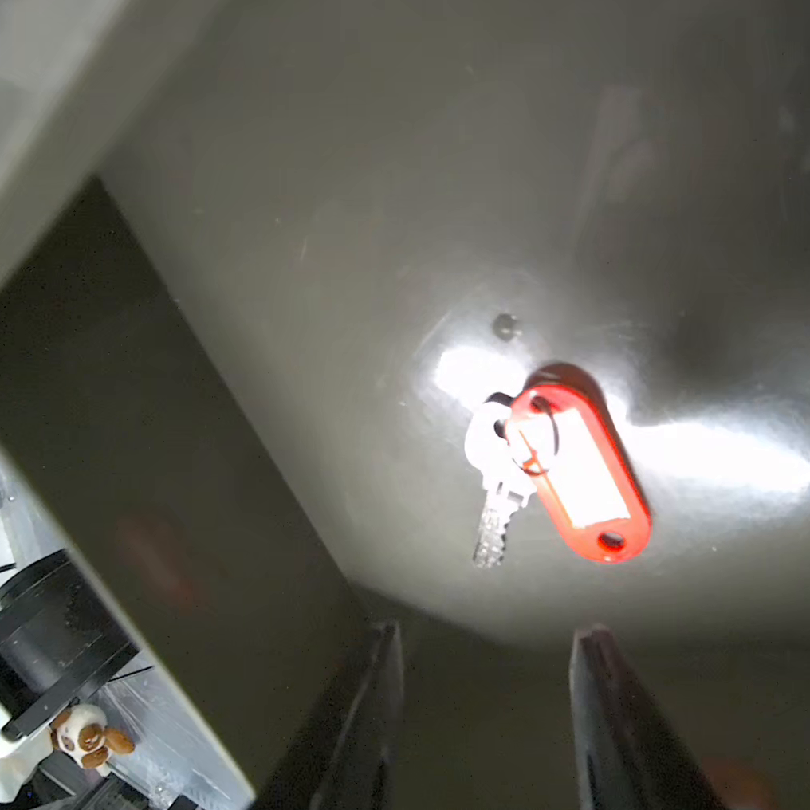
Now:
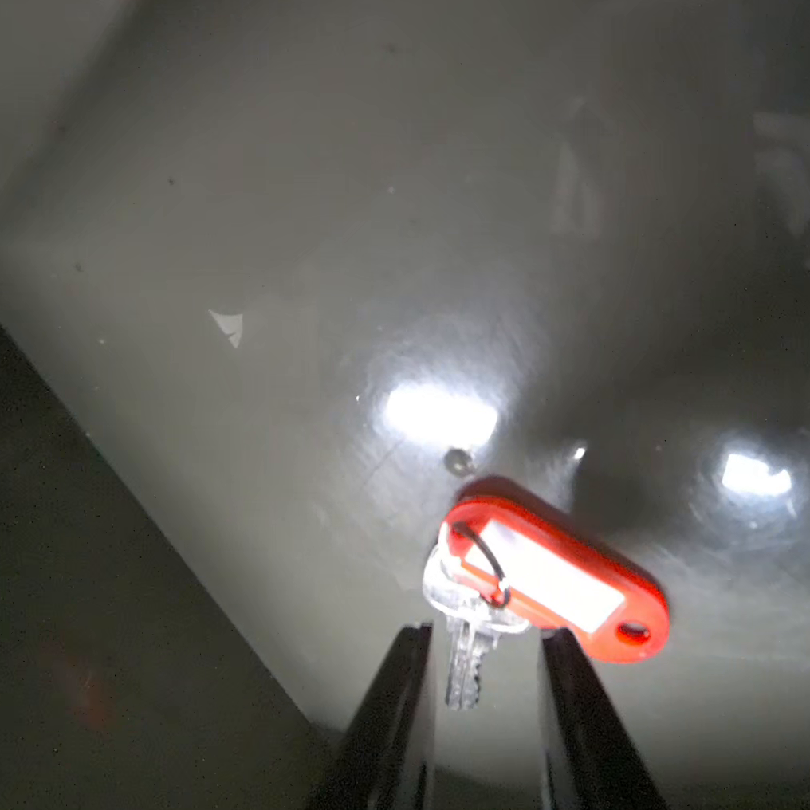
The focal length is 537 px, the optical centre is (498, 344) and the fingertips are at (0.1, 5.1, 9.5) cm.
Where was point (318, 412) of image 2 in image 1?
[387, 295]
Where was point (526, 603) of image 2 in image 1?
[549, 490]
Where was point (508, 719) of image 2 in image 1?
[527, 577]
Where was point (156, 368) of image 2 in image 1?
[246, 244]
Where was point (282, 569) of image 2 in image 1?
[341, 433]
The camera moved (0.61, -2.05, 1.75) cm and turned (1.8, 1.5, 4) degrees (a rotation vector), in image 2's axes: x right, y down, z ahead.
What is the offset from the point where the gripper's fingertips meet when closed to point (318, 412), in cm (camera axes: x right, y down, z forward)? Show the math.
Match in image 1: (387, 295)
Lens distortion: small, but non-square pixels can throw off triangulation
Depth by eye ~ 11.0 cm
Right of the camera = (x - centre x) * depth / focal length = (318 - 498) * 11.0 / 537 = -3.7 cm
Down from the camera = (y - centre y) * depth / focal length = (412 - 344) * 11.0 / 537 = 1.4 cm
Offset = (right, down, depth) - fingertips = (-3.7, 1.4, 11.0) - (0.1, 5.1, 9.5) = (-3.8, -3.7, 1.5) cm
Would closing now pinch that exact spot? no
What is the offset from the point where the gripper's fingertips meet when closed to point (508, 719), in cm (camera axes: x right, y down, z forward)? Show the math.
Match in image 1: (527, 577)
Lens distortion: small
Corrected for the turn = (527, 577) rotated by (-1.8, -1.5, -4) degrees = (530, 595)
Shift in y = 595 - 719 = -124 px
Pixels from centre = 595 - 344 = 251 px
Depth = (focal length * move down - pixels from centre * move ahead) / shift = (537 * (-2.05) - 251 * 1.75) / (-124) = (-1100.85 - 439.25) / (-124) = -1540.1 / (-124) = 12.4 cm
Right of the camera ~ 0.2 cm
Down from the camera ~ 8.1 cm
Offset = (right, down, depth) - fingertips = (0.2, 8.1, 12.4) - (0.1, 5.1, 9.5) = (0.1, 3.0, 2.9) cm
Would closing now pinch that exact spot? no
